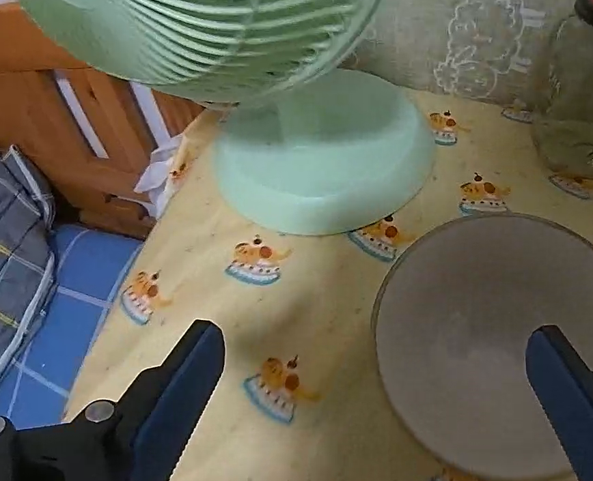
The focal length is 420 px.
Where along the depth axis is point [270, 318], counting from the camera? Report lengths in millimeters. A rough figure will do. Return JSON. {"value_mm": 251}
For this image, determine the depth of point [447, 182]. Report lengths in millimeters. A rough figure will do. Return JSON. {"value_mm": 289}
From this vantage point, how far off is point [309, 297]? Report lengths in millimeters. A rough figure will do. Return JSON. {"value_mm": 256}
